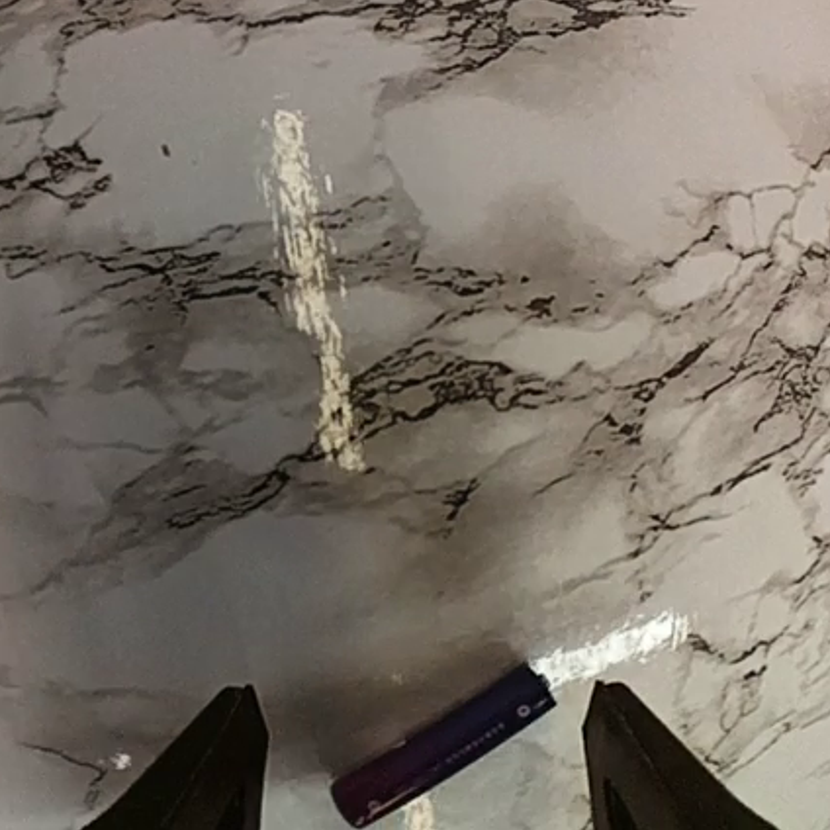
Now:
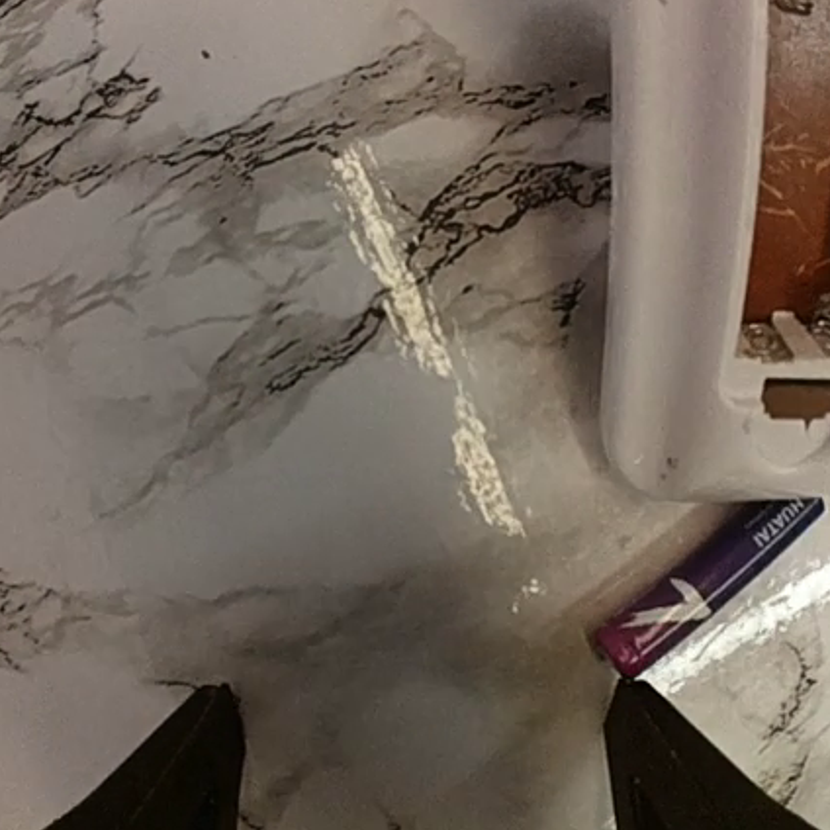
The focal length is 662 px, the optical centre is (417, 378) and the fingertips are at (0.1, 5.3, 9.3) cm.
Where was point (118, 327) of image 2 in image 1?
[31, 428]
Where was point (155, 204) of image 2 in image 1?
[84, 310]
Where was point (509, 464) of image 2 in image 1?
[368, 630]
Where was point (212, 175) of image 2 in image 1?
[147, 294]
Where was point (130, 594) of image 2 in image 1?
[14, 670]
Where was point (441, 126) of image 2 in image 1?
[384, 299]
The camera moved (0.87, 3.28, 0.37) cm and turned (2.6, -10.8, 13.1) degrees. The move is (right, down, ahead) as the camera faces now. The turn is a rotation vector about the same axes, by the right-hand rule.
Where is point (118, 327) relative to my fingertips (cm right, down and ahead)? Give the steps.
In image 1: (31, 428)
Lens distortion: too large to triangulate
Depth ≈ 10.0 cm
Right of the camera ≈ -4.9 cm
Down from the camera ≈ -0.8 cm
From the fingertips = (right, down, depth) - fingertips = (-4.9, -0.8, 10.0) - (0.1, 5.3, 9.3) = (-5.0, -6.1, 0.7) cm
Between the fingers? no
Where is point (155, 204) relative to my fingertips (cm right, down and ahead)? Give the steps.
In image 1: (84, 310)
Lens distortion: significant, but it mostly cancels in the depth
With the camera's turn undone = (84, 310) rotated by (-2.6, 10.8, -13.1) degrees = (225, 402)
Parallax in y = 402 - 204 = 198 px
Pixels from centre = 402 - 378 = 24 px
Depth = (focal length * move down - pixels from centre * move ahead) / parallax = (662 * 3.28 - 24 * 0.37) / 198 = (2171.36 - 8.88) / 198 = 2162.48 / 198 = 10.9 cm
Right of the camera ≈ -4.7 cm
Down from the camera ≈ -3.1 cm
From the fingertips = (right, down, depth) - fingertips = (-4.7, -3.1, 10.9) - (0.1, 5.3, 9.3) = (-4.8, -8.4, 1.6) cm
Between the fingers? no
